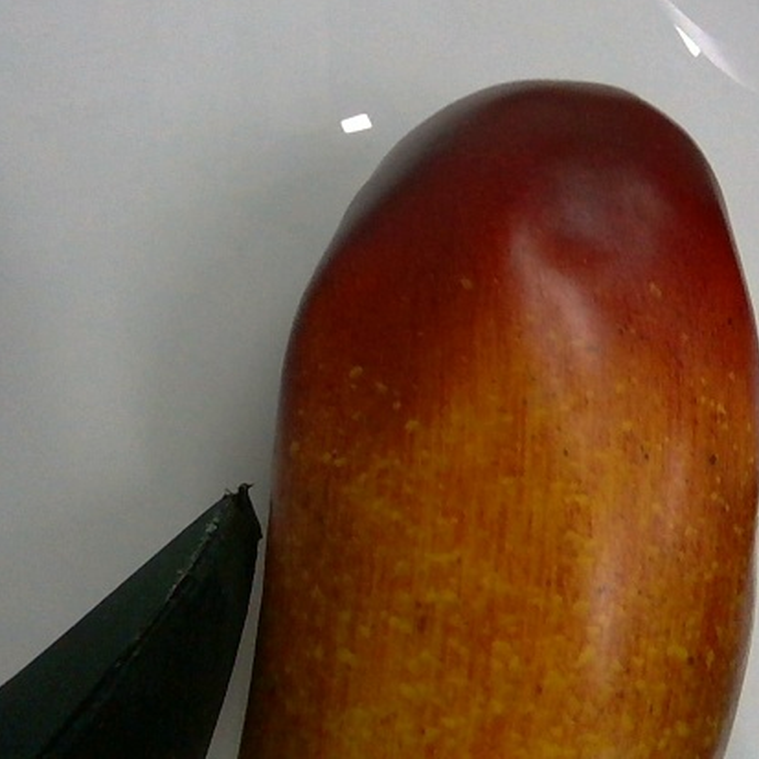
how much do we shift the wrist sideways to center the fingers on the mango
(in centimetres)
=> left by 0.5 cm
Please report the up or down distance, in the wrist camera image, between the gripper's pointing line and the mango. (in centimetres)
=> up by 2.6 cm
